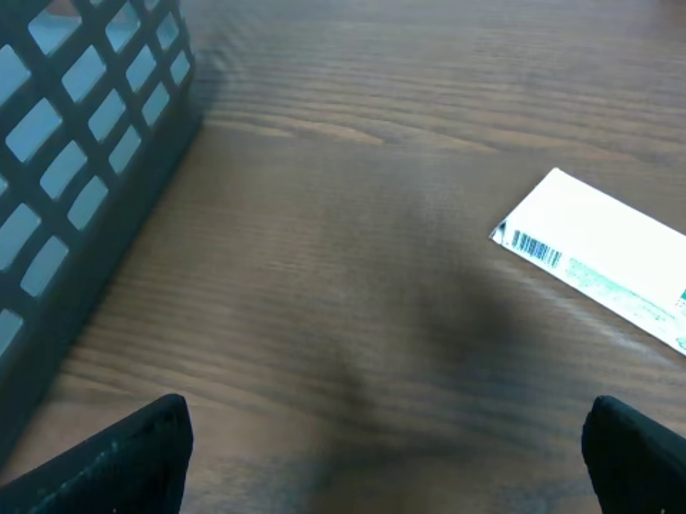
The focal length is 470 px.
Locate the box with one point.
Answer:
[645, 279]

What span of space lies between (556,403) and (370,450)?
0.278ft

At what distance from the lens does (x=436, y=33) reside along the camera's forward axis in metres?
0.355

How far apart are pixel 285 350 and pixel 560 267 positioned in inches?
5.54

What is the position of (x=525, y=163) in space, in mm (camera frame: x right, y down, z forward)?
(112, -57, 275)

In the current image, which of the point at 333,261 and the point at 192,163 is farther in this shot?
the point at 192,163

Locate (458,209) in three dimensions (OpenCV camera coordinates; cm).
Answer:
(6.6, -2.7, 26.2)

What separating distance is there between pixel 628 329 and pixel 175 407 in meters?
0.206

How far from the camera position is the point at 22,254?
19.5 cm

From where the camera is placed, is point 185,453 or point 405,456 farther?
point 405,456

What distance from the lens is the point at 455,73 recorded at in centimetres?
32.7

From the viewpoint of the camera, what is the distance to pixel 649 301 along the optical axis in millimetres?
196

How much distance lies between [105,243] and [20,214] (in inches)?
2.19

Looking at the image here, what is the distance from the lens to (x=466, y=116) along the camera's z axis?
0.302 m

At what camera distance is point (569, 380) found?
0.203 meters

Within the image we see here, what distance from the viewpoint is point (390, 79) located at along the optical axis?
33.1 cm

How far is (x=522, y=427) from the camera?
195mm

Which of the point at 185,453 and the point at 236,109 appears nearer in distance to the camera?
the point at 185,453
